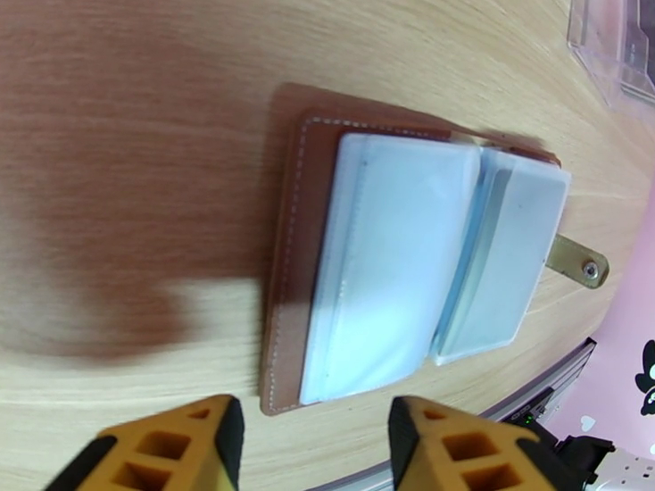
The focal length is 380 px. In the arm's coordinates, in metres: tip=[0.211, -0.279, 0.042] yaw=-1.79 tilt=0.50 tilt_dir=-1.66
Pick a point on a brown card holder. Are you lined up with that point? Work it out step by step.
Brown card holder: pixel (319, 131)
Going straight down, the gripper lands at: (275, 353)
Error right in the image ≈ 0.014 m
Error up in the image ≈ 0.065 m
Image right, in the arm's axes = (cos(yaw), sin(yaw)) = (cos(-1.79), sin(-1.79)) = (-0.217, -0.976)
Image up, in the arm's axes = (-sin(yaw), cos(yaw)) = (0.976, -0.217)
Move = error right × image right + error up × image up = 0.014 × (-0.217, -0.976) + 0.065 × (0.976, -0.217) = (0.060, -0.028) m
New position = tip + move = (0.211, -0.279) + (0.060, -0.028) = (0.271, -0.307) m
Length of the move = √(0.060² + (-0.028)²) = 0.066 m
Lined up (within 0.02 m)? 0.066 ≥ 0.02, so no
